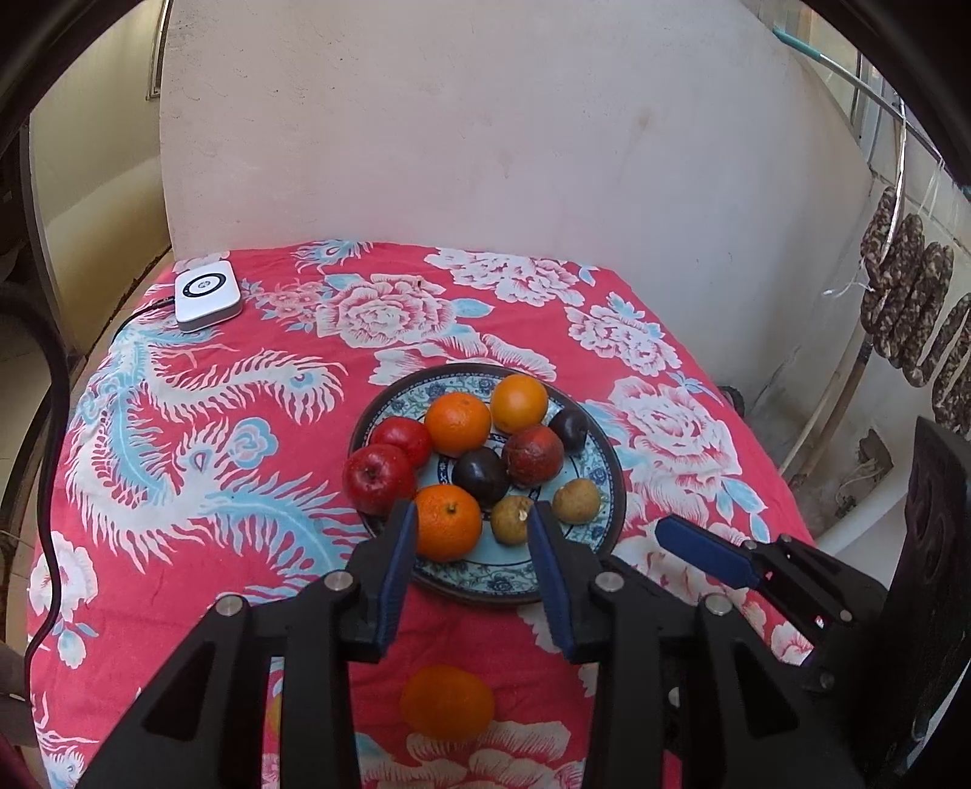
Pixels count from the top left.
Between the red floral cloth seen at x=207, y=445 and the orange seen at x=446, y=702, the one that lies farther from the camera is the red floral cloth.
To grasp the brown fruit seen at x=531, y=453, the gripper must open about 3.0 centimeters.
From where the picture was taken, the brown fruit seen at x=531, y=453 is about 18.0 centimeters away.
